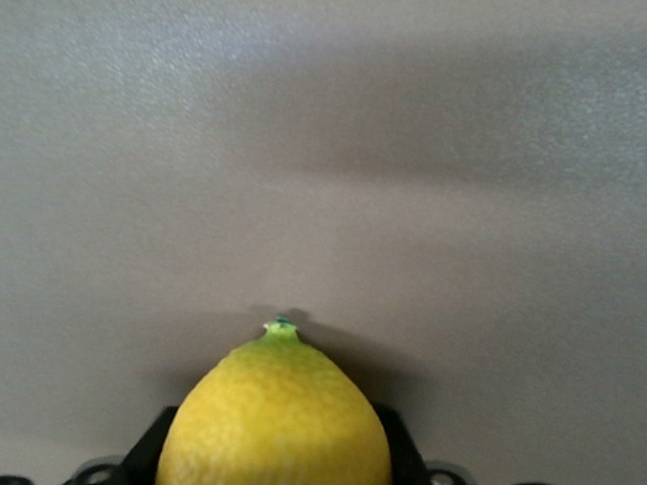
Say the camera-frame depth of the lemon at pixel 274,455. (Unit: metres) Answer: Its depth is about 0.101 metres.
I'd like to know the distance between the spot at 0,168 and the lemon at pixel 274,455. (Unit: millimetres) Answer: 112 millimetres or so.
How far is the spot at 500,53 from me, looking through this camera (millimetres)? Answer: About 119 millimetres from the camera.
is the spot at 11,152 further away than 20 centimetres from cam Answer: Nope.
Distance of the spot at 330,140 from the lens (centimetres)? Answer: The spot at 330,140 sits about 12.8 centimetres away.
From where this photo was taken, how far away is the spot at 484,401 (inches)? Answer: Maybe 5.8 inches.
